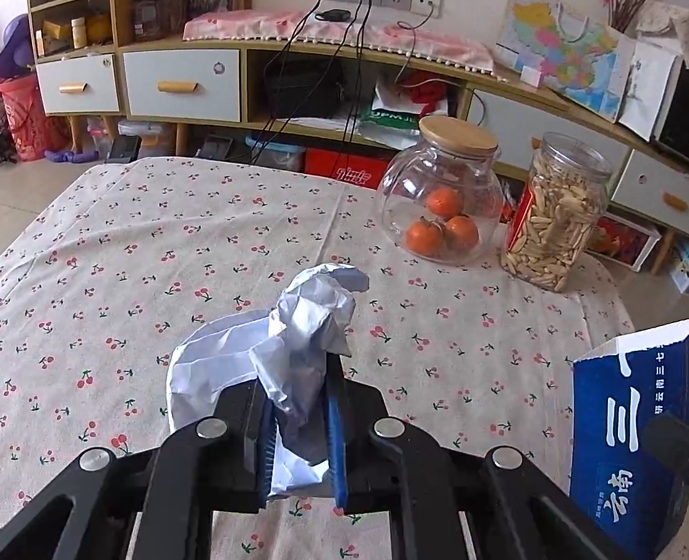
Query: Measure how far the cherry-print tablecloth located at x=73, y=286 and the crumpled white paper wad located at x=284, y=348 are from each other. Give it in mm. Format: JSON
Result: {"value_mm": 319}
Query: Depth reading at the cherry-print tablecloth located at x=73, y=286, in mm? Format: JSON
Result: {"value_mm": 302}
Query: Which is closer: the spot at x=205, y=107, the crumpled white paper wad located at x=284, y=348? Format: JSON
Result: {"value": "crumpled white paper wad located at x=284, y=348"}
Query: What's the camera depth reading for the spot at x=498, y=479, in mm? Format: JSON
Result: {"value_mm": 65}
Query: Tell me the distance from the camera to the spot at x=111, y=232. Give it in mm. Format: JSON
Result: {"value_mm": 355}
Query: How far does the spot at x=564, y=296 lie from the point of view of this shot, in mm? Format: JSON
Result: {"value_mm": 386}
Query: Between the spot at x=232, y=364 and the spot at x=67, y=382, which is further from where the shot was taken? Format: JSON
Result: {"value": "spot at x=67, y=382"}
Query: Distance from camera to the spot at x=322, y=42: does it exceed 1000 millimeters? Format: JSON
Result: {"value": false}
